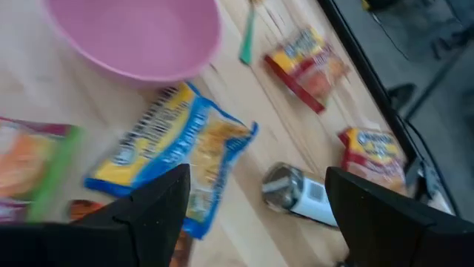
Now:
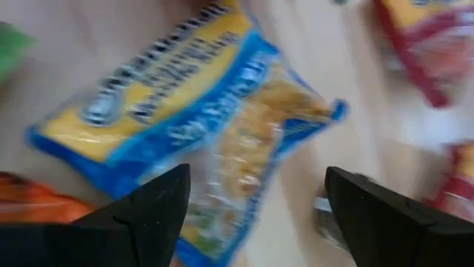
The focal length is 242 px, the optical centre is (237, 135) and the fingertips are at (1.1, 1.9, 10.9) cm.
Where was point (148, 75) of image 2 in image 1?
[146, 133]
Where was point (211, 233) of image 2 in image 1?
[196, 207]
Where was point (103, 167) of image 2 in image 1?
[128, 188]
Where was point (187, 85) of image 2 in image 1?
[166, 134]
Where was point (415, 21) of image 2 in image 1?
[292, 66]
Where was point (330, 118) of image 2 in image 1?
[250, 134]
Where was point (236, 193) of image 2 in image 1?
[205, 184]
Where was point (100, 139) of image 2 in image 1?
[125, 172]
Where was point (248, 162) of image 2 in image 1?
[208, 166]
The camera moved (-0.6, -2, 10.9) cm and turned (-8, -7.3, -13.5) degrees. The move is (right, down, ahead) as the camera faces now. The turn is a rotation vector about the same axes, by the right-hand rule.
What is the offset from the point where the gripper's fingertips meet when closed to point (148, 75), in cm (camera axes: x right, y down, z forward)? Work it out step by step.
In image 1: (146, 133)
Lens distortion: small
Without the rotation = (146, 133) rotated by (8, 7.3, 13.5) degrees = (185, 83)
Shift in x = 185 - 148 = 37 px
Pixels from centre = 185 - 237 = -52 px
Depth = (focal length · move right - pixels from centre · move ahead) / shift = (242 · (-0.6) - (-52) · 10.9) / 37 = (-145.2 - (-566.8)) / 37 = 421.6 / 37 = 11.4 cm
Right of the camera = (x - centre x) · depth / focal length = (148 - 237) · 11.4 / 242 = -4.2 cm
Down from the camera = (y - centre y) · depth / focal length = (75 - 135) · 11.4 / 242 = -2.8 cm
Offset = (right, down, depth) - fingertips = (-4.2, -2.8, 11.4) - (1.1, 1.9, 10.9) = (-5.3, -4.7, 0.5) cm
Would the fingertips close on that exact spot? no
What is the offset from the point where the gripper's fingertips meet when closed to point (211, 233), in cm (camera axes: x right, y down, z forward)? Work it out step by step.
In image 1: (196, 207)
Lens distortion: small
Without the rotation = (196, 207) rotated by (8, 7.3, 13.5) degrees = (217, 163)
Shift in y = 163 - 233 = -70 px
Pixels from centre = 163 - 135 = 28 px
Depth = (focal length · move down - pixels from centre · move ahead) / shift = (242 · (-2) - 28 · 10.9) / (-70) = (-484 - 305.2) / (-70) = -789.2 / (-70) = 11.3 cm
Right of the camera = (x - centre x) · depth / focal length = (211 - 237) · 11.3 / 242 = -1.2 cm
Down from the camera = (y - centre y) · depth / focal length = (233 - 135) · 11.3 / 242 = 4.6 cm
Offset = (right, down, depth) - fingertips = (-1.2, 4.6, 11.3) - (1.1, 1.9, 10.9) = (-2.3, 2.7, 0.4) cm
Would the fingertips close on that exact spot? no
